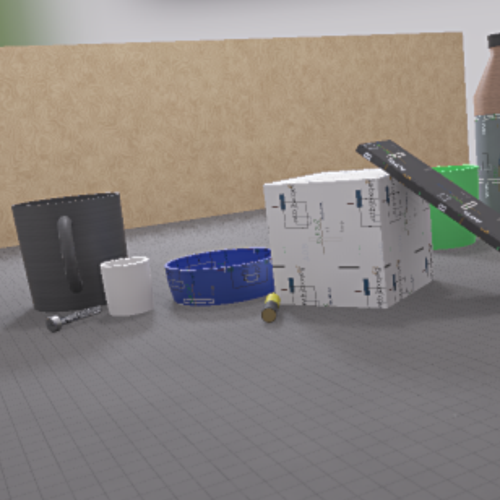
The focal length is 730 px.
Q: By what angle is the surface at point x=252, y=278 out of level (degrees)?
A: 85°
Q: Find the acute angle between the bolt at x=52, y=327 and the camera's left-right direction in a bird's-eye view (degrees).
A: 53°
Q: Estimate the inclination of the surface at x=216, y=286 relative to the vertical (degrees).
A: 6°
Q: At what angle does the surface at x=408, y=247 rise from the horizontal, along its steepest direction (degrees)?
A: 90°
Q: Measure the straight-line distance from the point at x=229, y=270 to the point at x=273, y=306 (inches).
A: 2.8 in
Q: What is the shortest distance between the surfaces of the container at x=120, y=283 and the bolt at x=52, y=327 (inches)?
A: 0.2 in
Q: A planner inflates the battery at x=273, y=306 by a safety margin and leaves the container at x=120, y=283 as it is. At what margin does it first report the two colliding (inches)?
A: 3.8 in
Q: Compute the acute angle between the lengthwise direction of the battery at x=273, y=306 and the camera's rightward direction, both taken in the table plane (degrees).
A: 84°
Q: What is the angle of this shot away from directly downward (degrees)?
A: 81°
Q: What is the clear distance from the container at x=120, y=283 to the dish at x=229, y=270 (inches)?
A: 0.5 in
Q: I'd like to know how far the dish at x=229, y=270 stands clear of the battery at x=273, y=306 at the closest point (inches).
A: 1.3 in
